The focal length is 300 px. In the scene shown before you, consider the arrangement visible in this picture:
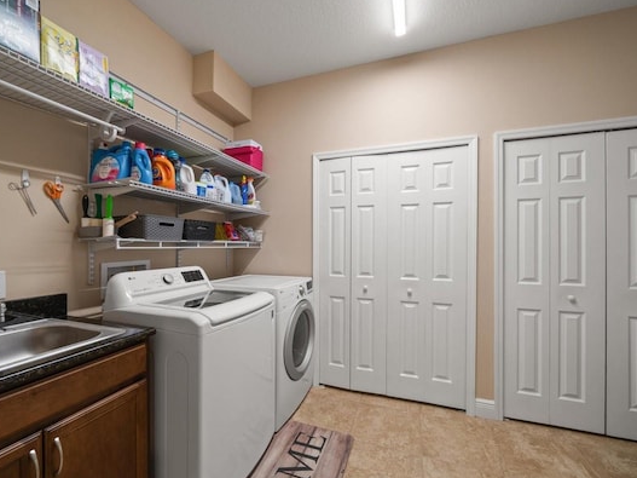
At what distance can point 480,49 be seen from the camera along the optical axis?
2274 mm

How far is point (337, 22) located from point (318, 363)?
265 centimetres

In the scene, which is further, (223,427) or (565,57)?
(565,57)

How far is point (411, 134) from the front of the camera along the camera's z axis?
2418 millimetres

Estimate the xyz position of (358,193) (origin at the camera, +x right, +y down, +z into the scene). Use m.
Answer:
(0.33, -0.39, 2.54)

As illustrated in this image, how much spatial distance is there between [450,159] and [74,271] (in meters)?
2.55

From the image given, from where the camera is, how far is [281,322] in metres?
1.95

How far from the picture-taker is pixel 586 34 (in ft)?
6.79

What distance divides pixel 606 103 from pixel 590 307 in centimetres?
135

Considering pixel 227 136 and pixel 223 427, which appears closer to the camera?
pixel 223 427

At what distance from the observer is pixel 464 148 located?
2283 mm

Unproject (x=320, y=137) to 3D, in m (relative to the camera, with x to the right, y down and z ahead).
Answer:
(0.01, -0.90, 2.67)

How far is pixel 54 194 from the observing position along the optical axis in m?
1.43

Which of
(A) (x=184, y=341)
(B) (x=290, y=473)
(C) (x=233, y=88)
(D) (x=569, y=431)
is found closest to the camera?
(A) (x=184, y=341)

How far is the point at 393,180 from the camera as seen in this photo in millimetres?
2439

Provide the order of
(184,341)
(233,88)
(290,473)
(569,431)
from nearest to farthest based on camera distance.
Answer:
(184,341) < (290,473) < (569,431) < (233,88)

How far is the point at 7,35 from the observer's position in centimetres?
106

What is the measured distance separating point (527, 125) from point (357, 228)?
1405 millimetres

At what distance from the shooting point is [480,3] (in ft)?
6.36

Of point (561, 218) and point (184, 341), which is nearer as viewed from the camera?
point (184, 341)

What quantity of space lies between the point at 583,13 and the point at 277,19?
204cm

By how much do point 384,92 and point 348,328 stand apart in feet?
6.57

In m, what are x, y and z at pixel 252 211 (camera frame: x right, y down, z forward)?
(-0.56, -0.23, 2.48)
